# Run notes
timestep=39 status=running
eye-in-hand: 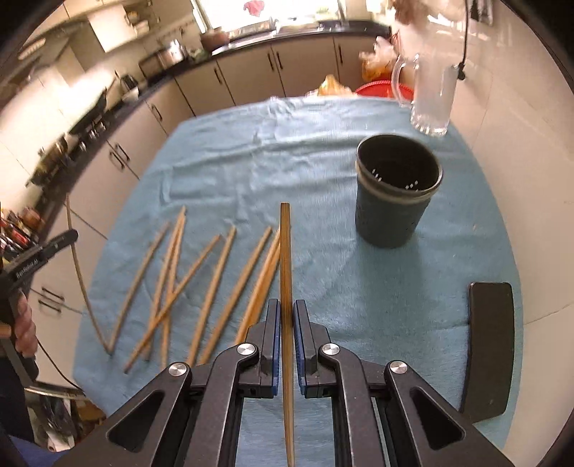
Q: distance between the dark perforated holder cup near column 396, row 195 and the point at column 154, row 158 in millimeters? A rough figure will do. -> 540
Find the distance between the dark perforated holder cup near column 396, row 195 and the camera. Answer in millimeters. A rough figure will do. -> 151
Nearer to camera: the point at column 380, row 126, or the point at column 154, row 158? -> point at column 380, row 126
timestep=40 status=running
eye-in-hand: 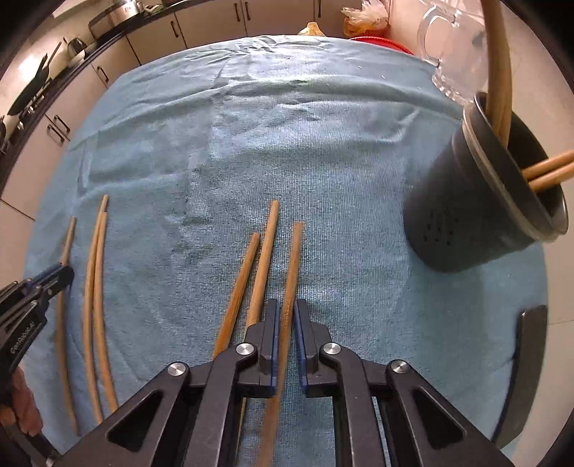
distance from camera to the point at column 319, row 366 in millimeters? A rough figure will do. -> 74
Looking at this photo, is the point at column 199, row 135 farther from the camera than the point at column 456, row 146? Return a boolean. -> True
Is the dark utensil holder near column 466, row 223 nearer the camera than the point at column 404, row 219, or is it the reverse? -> dark utensil holder near column 466, row 223
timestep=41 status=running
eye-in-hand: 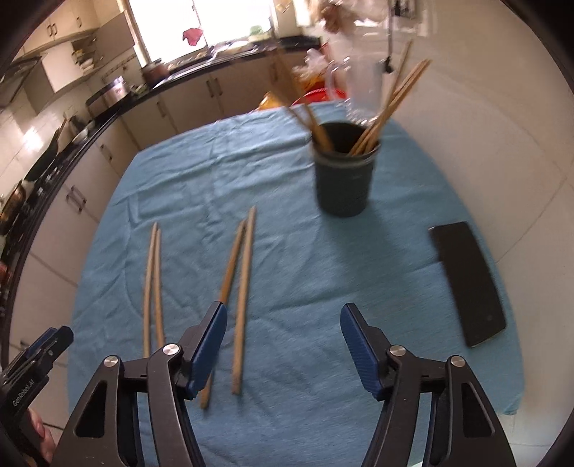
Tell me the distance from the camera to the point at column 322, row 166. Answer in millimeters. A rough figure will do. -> 221
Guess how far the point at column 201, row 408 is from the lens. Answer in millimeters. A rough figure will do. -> 174
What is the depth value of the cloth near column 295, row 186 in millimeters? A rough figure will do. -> 319
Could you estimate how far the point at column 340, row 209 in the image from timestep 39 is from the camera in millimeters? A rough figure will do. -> 265
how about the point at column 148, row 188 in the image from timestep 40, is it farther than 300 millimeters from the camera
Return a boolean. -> False
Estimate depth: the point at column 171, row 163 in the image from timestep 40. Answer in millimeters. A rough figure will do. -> 164
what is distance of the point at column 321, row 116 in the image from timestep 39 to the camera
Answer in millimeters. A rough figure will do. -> 374
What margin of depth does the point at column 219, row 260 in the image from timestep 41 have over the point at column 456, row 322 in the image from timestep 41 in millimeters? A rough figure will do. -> 93
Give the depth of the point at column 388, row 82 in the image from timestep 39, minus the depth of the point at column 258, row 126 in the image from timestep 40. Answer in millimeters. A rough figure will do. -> 433
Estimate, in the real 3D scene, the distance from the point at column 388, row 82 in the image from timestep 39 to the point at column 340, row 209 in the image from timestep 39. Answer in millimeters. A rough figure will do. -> 765
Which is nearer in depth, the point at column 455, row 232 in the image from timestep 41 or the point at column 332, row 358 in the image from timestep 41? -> point at column 332, row 358 in the image from timestep 41
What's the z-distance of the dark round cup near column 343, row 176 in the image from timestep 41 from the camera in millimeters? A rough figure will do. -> 218
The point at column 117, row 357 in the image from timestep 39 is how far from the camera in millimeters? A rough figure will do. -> 226
